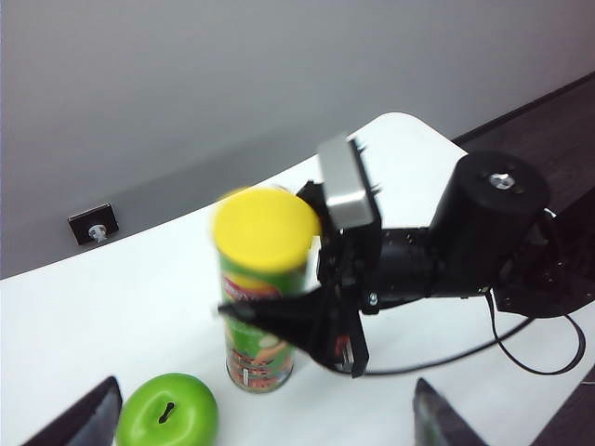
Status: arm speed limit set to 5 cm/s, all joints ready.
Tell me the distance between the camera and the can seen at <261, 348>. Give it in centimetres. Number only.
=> 33.0
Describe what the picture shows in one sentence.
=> A black robot arm reaches in from the right to a can with a yellow lid on a white table, with a green apple nearby.
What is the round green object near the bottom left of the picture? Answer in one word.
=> Apple
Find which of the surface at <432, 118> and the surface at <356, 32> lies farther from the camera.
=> surface at <432, 118>
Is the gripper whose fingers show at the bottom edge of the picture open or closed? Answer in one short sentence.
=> The gripper is open.
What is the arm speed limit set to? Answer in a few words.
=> 5 cm/s
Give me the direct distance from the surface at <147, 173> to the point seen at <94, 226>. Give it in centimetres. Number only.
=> 15.8
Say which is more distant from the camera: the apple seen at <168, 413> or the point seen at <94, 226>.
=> point seen at <94, 226>
